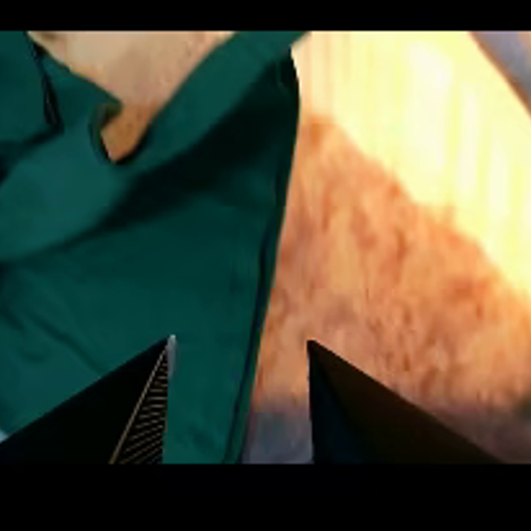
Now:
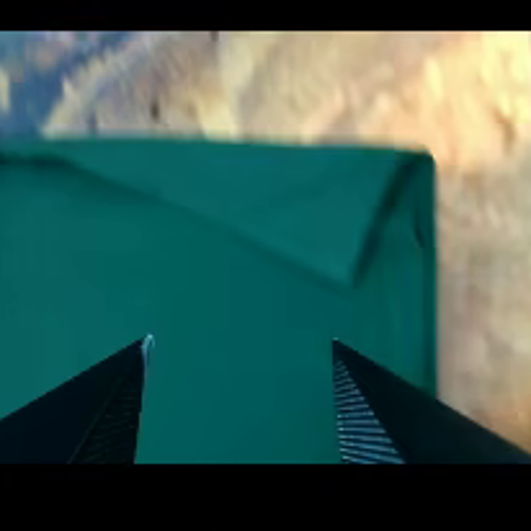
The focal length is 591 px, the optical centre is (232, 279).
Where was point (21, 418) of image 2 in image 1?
on the gripper
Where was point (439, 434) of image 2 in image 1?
on the gripper
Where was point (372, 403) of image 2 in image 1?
on the gripper
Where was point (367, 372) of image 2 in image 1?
on the gripper
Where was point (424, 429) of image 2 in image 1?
on the gripper
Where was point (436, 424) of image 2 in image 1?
on the gripper
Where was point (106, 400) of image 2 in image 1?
on the gripper
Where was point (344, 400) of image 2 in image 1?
on the gripper
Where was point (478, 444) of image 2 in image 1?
on the gripper
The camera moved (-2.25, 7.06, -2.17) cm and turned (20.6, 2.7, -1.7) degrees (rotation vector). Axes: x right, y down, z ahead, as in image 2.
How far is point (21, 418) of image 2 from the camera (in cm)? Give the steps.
Match in image 1: it moves with the camera, so can't triangulate
Depth ≈ 11.4 cm
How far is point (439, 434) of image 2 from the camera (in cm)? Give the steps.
Match in image 1: it moves with the camera, so can't triangulate
Depth ≈ 11.1 cm
